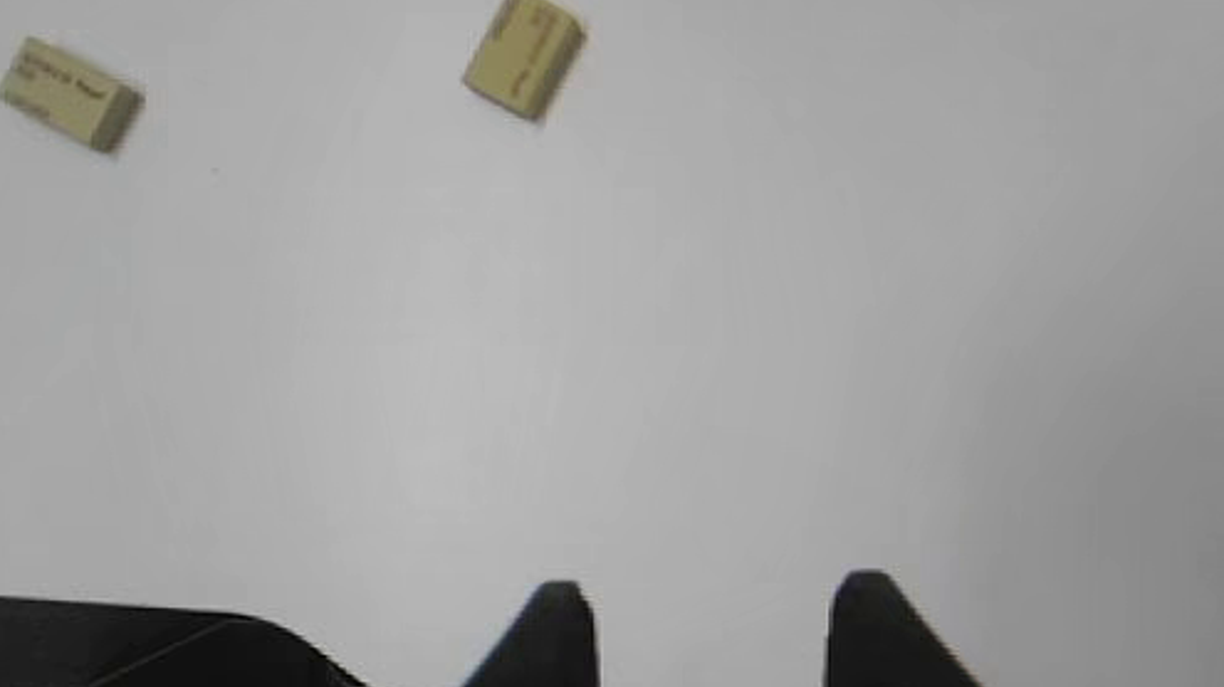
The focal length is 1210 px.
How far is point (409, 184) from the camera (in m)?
0.35
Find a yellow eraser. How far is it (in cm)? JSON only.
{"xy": [532, 43], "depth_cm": 34.2}
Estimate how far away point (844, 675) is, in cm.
10.6
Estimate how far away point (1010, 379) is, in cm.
34.8
